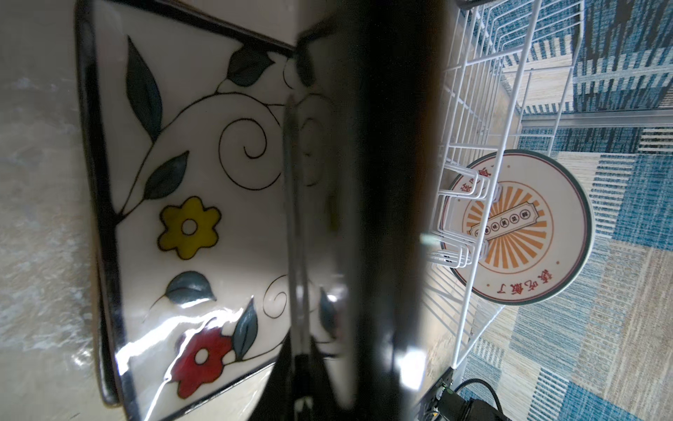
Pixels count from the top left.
the flowered plate at (189, 225) vs pixel (511, 249) nearer: the flowered plate at (189, 225)
d(pixel (432, 382), the flowered plate at (189, 225)): 0.732 m
depth order pixel (212, 91) vs pixel (249, 314) - farther: pixel (249, 314)
more distant of pixel (432, 382) / pixel (223, 116): pixel (432, 382)
3D dist pixel (62, 359) to pixel (223, 116): 0.151 m
Euclidean pixel (212, 91)–pixel (511, 249): 0.368 m
pixel (62, 359) depth estimate: 0.127 m
